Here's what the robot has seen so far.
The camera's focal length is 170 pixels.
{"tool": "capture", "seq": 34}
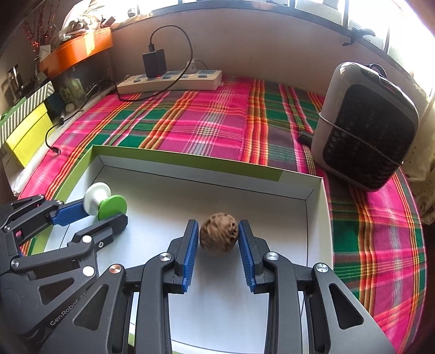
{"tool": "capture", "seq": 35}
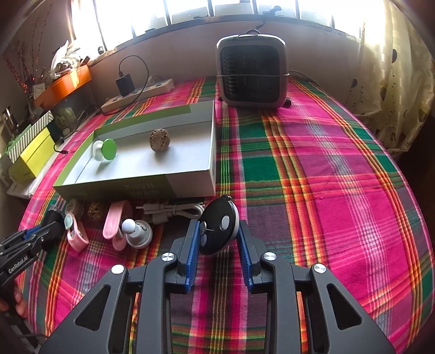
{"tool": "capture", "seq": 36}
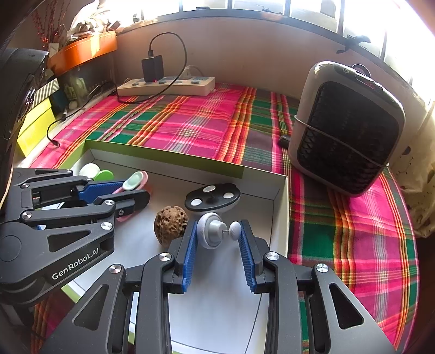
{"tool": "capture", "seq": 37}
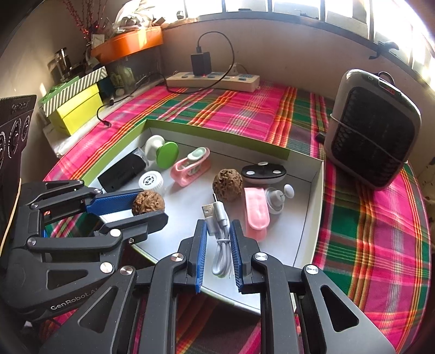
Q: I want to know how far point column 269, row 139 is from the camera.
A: 0.22m or so.
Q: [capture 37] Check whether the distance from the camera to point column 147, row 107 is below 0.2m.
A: no
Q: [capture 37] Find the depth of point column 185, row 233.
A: 0.15m, roughly.
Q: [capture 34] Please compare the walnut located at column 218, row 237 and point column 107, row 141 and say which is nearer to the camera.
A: Should be the walnut located at column 218, row 237.
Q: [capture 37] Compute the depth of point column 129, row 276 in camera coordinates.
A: Maybe 0.06m.
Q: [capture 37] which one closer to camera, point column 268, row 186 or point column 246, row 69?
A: point column 268, row 186
